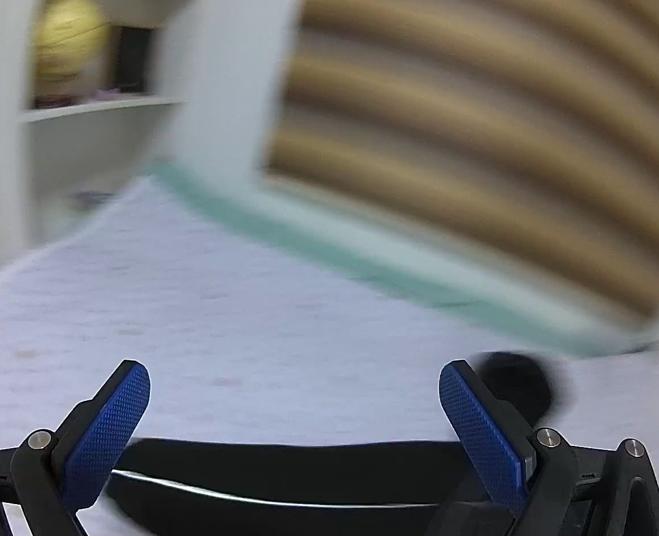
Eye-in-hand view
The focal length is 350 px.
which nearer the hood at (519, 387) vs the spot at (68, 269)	spot at (68, 269)
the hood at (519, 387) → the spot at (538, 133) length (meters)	0.63
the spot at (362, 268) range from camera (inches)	37
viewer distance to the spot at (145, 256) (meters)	0.72
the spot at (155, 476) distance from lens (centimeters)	40
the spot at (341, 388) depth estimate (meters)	0.66
